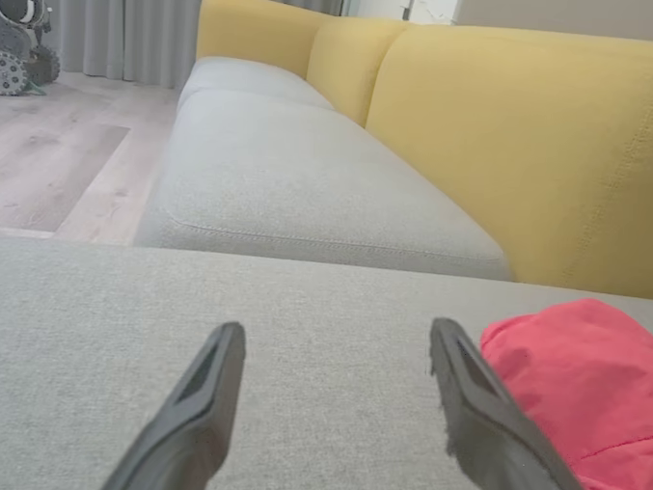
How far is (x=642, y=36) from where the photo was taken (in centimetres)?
101.1

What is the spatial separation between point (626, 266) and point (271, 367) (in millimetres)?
643

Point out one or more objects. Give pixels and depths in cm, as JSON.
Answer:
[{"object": "mustard-yellow padded sofa backrest", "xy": [565, 149], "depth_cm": 73.5}]

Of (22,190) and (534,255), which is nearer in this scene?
(534,255)

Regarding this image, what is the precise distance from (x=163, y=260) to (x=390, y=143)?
3.599 ft

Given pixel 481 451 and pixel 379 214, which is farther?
pixel 379 214

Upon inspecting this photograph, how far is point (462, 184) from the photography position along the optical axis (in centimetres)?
100.3

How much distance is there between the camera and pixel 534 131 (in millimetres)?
812

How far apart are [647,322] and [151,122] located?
2412 mm

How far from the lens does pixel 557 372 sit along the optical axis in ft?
0.84

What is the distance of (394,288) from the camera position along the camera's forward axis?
453 millimetres

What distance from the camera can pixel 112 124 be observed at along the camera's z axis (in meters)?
2.26

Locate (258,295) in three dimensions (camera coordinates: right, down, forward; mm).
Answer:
(-55, 42, 386)

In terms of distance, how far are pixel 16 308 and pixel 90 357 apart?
0.08 meters

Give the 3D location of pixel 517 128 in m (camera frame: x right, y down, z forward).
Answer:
(0.342, -0.207, 0.859)

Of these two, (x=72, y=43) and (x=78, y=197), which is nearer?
(x=78, y=197)

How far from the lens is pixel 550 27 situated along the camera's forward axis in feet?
4.29

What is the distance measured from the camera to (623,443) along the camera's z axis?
232 mm
